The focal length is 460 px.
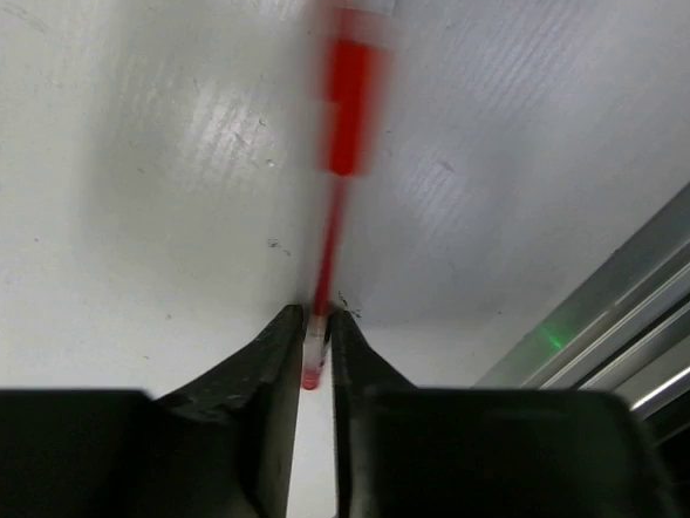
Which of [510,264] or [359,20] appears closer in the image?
[359,20]

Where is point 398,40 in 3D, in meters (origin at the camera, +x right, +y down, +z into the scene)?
(0.012, -0.047, 0.100)

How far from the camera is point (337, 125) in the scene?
111 millimetres

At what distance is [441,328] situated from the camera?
151 millimetres

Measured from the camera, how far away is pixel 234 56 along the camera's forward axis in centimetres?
10.1

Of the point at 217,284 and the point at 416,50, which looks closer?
the point at 416,50

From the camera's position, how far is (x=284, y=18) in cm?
9.7

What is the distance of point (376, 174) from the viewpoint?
0.118 meters

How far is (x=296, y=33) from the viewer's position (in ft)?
0.324

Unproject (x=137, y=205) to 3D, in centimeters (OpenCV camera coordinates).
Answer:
(-5.6, -1.4, 12.4)

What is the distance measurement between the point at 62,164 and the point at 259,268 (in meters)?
0.058

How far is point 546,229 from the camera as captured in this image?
0.128 meters

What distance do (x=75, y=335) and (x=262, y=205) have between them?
0.086m

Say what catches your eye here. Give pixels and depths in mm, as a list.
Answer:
- metal rail (615, 320): 156 mm
- thin red pen (349, 99): 107 mm

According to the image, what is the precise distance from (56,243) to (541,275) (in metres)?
0.143

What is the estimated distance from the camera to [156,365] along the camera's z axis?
16.2 cm

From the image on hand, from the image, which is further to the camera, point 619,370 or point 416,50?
point 619,370

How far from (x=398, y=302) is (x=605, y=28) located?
0.086 m
